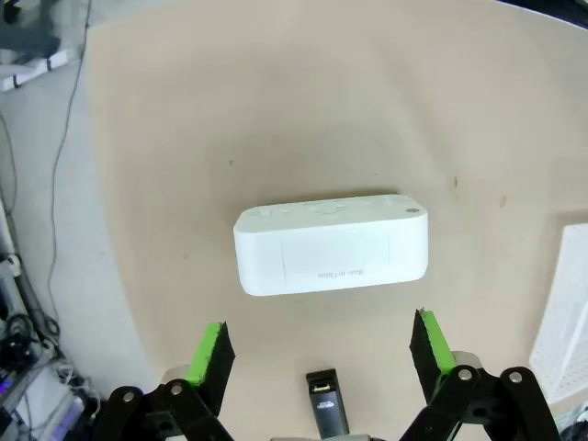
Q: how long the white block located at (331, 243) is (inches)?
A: 5.1
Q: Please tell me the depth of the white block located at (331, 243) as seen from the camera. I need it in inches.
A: 8.4
